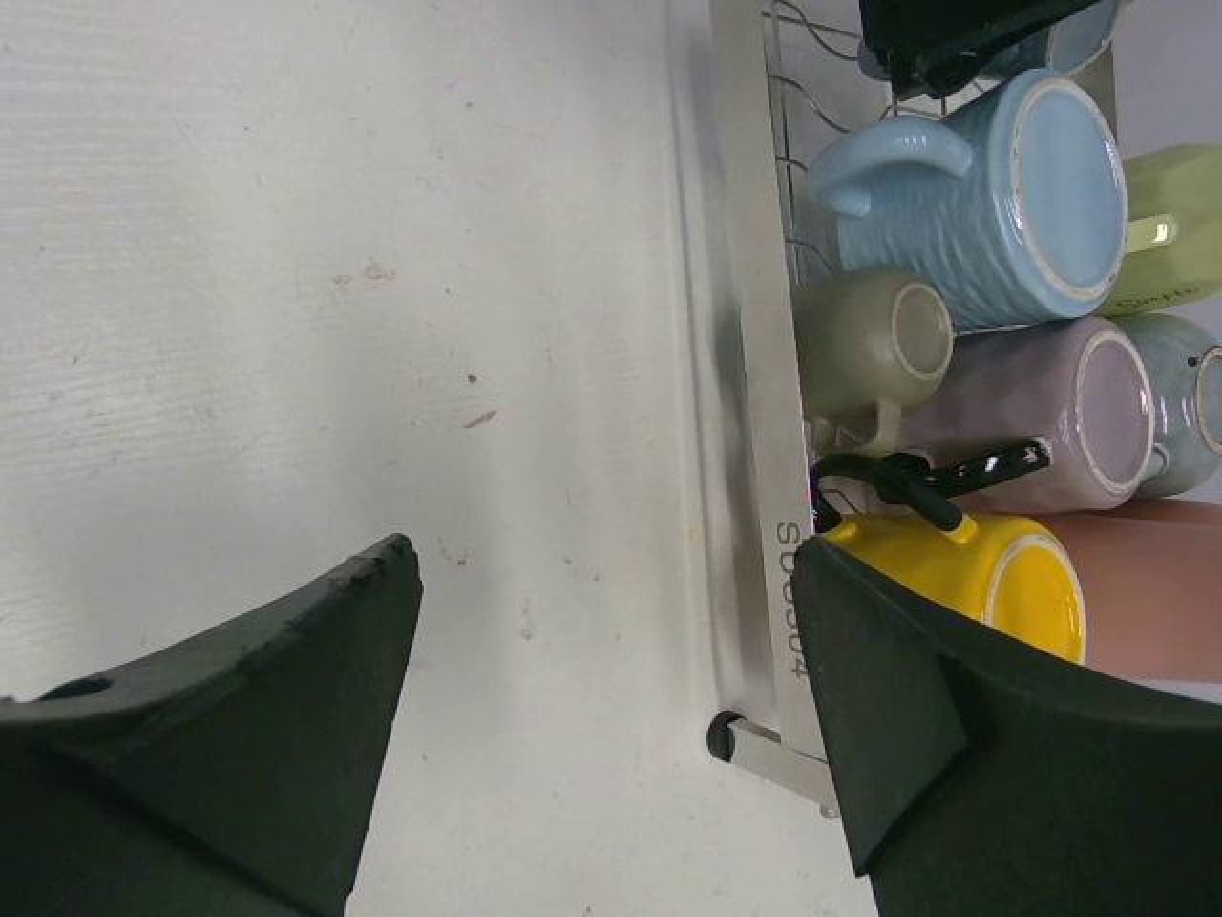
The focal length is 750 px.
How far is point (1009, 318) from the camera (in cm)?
31.3
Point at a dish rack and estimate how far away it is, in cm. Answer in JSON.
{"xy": [795, 90], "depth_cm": 39.7}
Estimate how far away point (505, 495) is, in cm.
30.2
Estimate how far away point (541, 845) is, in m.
0.306
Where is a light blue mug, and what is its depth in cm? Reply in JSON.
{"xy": [999, 201], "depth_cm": 27.8}
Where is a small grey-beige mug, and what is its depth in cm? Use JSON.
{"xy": [875, 339], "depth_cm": 28.6}
